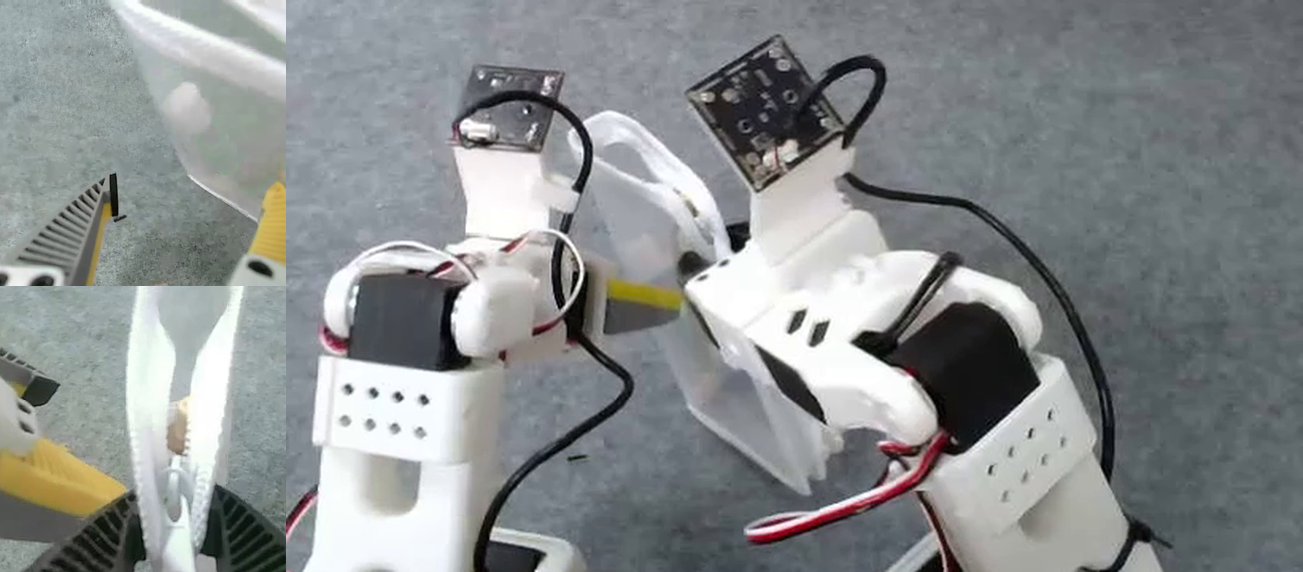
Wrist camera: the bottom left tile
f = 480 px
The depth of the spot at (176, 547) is 4.7 inches.
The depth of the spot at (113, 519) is 4.7 inches.
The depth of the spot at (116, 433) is 13.7 inches.
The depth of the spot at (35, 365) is 14.9 inches.
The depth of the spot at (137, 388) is 5.1 inches.
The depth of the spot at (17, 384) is 7.3 inches.
